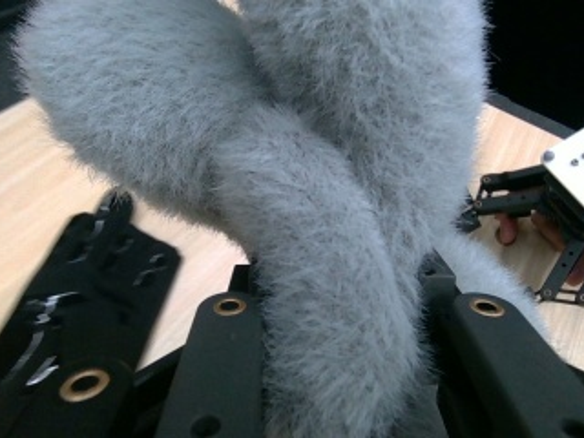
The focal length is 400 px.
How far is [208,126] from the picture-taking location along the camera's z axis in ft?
0.265

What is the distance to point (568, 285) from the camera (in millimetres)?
287

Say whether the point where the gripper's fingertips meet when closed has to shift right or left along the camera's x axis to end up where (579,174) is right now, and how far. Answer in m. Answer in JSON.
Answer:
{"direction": "right", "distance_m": 0.170}

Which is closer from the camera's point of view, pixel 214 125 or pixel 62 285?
pixel 214 125

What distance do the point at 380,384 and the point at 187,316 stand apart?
0.249 meters

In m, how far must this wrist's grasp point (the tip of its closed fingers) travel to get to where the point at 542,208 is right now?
0.262

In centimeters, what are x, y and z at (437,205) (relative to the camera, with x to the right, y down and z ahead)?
(3.0, -0.3, 8.2)

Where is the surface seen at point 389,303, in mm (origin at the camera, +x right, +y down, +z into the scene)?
(18, 15, 71)

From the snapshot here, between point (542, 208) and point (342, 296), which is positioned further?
point (542, 208)

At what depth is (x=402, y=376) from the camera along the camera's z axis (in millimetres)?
70

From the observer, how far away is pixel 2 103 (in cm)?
133.6

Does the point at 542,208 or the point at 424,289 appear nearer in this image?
the point at 424,289

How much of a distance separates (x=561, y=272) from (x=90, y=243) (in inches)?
13.69

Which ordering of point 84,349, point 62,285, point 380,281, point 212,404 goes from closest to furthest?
1. point 212,404
2. point 380,281
3. point 84,349
4. point 62,285

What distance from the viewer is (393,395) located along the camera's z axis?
69 mm

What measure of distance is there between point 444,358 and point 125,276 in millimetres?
268

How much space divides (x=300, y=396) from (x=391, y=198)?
0.133 ft

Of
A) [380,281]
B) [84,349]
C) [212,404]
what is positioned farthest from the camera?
[84,349]

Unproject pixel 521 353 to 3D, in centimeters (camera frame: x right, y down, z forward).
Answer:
(3.5, 2.0, 5.9)

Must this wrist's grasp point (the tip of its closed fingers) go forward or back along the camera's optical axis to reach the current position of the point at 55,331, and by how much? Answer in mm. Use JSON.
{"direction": "forward", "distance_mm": 153}

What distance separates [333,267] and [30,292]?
285mm

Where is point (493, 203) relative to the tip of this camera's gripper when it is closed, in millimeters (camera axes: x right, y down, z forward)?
(153, -20, 205)

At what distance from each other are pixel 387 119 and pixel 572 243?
28.1cm

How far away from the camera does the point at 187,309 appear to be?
299 mm

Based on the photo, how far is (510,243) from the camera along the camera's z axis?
0.356m

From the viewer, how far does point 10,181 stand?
0.351m

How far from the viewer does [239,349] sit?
0.206ft
